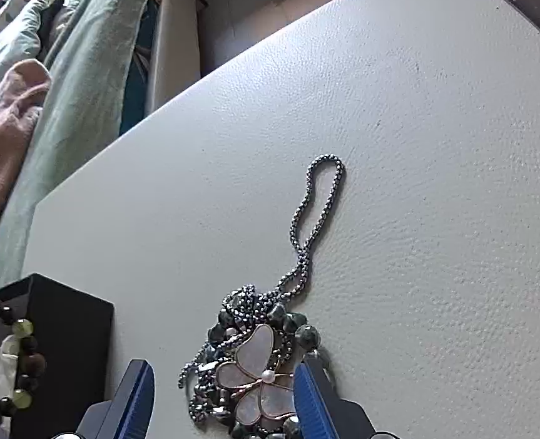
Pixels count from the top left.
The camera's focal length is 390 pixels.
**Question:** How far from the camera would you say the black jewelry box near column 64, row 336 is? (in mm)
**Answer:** 180 mm.

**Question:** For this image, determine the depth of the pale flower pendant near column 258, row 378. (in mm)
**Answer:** 141 mm.

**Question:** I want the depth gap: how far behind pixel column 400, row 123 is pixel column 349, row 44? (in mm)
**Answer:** 41 mm.

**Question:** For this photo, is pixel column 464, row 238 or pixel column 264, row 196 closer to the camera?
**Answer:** Pixel column 464, row 238.

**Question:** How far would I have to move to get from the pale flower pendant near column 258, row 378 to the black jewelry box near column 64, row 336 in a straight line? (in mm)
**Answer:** 114 mm.

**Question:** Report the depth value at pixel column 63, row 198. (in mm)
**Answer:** 323 mm.

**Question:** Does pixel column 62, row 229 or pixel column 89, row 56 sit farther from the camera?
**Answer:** Pixel column 89, row 56.

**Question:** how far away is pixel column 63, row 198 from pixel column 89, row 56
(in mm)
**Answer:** 389 mm.

